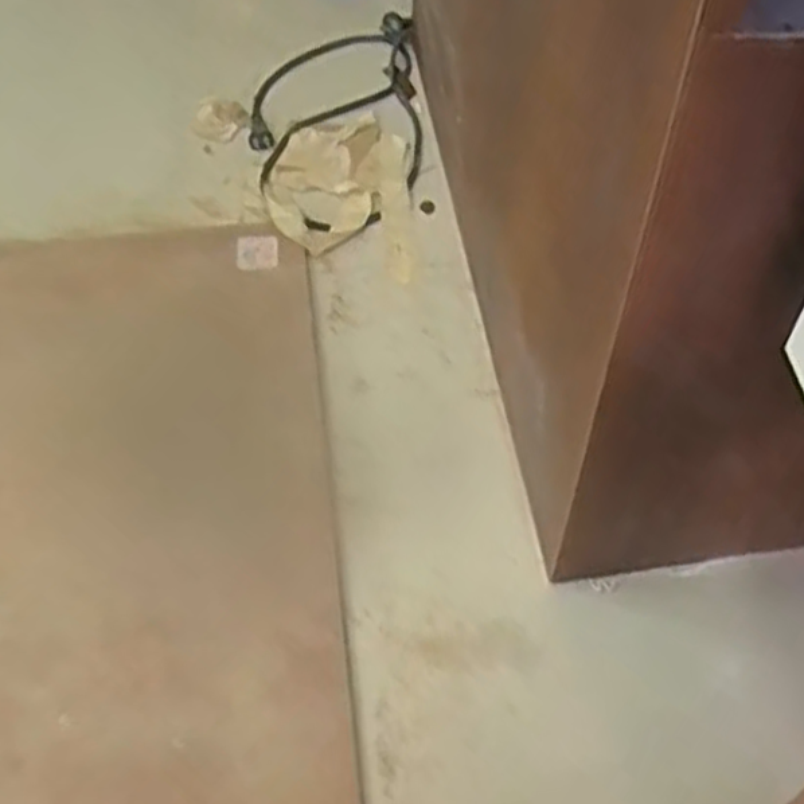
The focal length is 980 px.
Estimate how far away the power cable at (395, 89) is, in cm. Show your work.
Endpoints: (328, 40), (326, 234)
Physical span ≈ 22.0 cm
Span in the image = √((328 − 326)² + (234 − 40)²) = 194 px
Distance from the camera = focal length × physical span ÷ span in the image = 980 × 22.0 ÷ 194 = 111.1 cm
